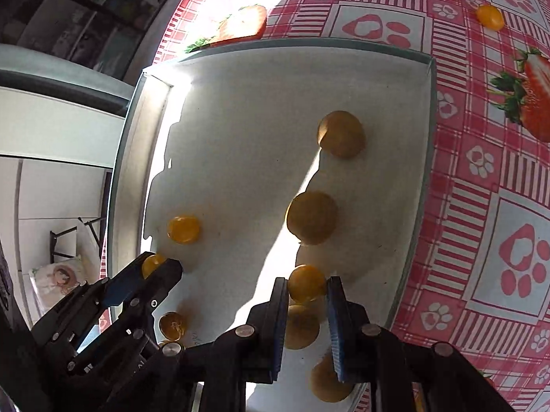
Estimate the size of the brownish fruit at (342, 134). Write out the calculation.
True span: about 2.5 cm
Edge pixels: (320, 121), (364, 147)
Apparent span = sqrt((364 - 320)^2 + (147 - 121)^2) = 51 px
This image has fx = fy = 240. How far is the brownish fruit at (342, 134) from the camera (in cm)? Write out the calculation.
Distance from the camera = focal length * true span / apparent span = 240 * 2.5 / 51 = 11.8 cm
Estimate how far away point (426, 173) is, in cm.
9.0
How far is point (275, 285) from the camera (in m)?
0.110
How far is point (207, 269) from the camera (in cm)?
15.3
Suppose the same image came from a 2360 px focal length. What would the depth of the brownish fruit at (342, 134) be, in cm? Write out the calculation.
Distance from the camera = focal length * true span / apparent span = 2360 * 2.5 / 51 = 115.7 cm
